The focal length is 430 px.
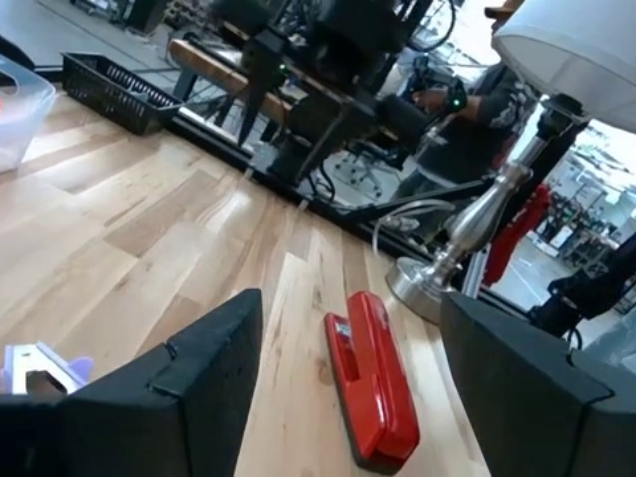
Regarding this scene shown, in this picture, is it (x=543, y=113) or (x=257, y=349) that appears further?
(x=543, y=113)

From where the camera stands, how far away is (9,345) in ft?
0.842

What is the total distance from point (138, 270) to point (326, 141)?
0.202 metres

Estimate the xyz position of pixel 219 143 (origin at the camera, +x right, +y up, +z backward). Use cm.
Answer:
(-17.6, 16.8, -76.2)

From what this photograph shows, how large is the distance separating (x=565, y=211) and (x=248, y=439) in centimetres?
482.3

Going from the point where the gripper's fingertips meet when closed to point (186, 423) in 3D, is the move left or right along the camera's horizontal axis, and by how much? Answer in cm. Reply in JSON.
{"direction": "left", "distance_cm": 2.8}

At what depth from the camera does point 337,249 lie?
691 millimetres

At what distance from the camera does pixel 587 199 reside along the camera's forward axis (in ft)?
13.994

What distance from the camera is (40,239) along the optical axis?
1.140 ft

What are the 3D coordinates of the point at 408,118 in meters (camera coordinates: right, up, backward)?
(0.076, 0.100, -0.361)

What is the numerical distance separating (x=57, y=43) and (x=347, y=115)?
12.361 feet

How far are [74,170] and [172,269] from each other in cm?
17.3

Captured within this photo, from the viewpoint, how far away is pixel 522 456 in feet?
0.238

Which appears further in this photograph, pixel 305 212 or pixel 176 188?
pixel 305 212

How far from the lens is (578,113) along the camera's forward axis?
554mm

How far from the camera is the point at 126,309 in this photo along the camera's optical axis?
1.097ft

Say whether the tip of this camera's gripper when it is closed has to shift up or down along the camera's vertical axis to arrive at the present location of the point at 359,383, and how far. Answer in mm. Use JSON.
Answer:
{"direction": "down", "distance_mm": 105}

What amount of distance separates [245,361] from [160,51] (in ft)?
17.411

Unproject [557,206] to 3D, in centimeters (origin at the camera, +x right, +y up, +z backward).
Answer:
(245.0, 33.2, -439.6)

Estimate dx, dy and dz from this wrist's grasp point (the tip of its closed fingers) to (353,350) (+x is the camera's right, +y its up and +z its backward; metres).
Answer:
(0.026, -0.093, -0.324)

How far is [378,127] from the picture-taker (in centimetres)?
36.5

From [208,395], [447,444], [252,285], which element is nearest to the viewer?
[208,395]

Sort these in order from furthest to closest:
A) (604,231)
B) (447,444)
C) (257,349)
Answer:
(604,231), (447,444), (257,349)

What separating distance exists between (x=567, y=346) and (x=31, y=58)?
708 millimetres

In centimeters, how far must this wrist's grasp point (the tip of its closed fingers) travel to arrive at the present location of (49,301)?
27.7

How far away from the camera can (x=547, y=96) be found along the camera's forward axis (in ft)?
1.913

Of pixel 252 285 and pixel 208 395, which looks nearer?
pixel 208 395
